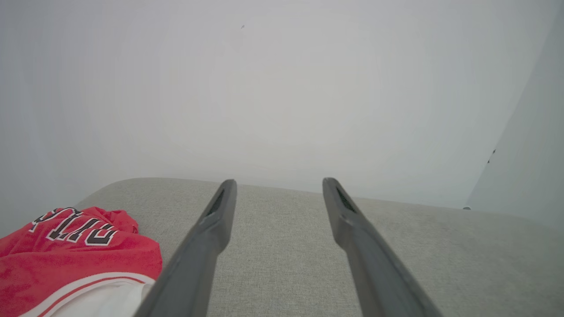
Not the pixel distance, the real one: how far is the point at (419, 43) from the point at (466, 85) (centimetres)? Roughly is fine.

19

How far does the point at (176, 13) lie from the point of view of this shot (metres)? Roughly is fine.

0.47

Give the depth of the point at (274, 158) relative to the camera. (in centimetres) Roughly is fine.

62

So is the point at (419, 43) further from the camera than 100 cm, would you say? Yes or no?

No.

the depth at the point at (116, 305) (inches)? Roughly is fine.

7

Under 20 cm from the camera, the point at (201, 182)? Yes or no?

No.

